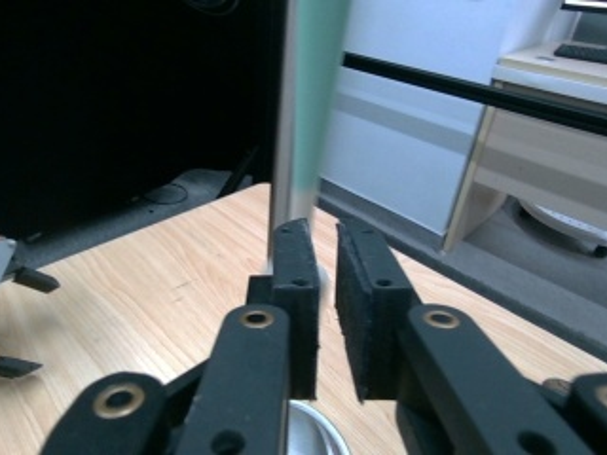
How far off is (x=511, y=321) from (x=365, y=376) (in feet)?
1.66

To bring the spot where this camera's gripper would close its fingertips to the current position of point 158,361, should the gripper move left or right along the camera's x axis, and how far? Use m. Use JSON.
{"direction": "left", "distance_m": 0.156}

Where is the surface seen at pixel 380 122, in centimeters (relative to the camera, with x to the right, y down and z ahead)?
(30.3, -41.7, 164.8)

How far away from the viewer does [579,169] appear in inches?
49.73

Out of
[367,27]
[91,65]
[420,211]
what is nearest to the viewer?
[91,65]

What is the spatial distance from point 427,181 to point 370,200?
0.30 metres

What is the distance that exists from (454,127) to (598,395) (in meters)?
1.52

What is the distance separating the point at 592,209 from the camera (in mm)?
1275

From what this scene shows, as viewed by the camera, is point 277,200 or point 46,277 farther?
point 46,277

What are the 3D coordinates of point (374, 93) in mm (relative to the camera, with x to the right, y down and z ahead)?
(276, -521, 1618)

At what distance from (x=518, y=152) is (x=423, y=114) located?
1.131 ft

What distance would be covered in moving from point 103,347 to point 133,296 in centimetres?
8.0

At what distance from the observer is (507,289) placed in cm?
149.5

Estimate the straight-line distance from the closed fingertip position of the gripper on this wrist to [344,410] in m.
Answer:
0.33

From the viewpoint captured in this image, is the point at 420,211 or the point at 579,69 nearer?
the point at 579,69

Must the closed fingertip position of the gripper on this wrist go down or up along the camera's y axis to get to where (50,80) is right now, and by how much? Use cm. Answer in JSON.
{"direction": "up", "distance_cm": 44.9}

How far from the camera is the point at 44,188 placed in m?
1.33

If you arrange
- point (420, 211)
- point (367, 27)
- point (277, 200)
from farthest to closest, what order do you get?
1. point (420, 211)
2. point (367, 27)
3. point (277, 200)

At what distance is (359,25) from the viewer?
1531 mm

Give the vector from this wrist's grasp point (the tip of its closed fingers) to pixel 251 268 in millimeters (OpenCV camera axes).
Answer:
(-76, 49, 450)

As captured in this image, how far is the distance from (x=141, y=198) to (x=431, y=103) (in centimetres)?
117.3

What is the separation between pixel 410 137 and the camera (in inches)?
62.23

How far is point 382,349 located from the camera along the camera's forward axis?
78 mm

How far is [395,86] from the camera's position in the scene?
60.98 inches

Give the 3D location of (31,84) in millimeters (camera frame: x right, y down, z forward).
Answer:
(-799, -420, 1170)

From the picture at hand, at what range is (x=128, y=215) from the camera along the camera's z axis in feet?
5.29

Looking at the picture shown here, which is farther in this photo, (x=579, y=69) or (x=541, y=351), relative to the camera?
(x=579, y=69)
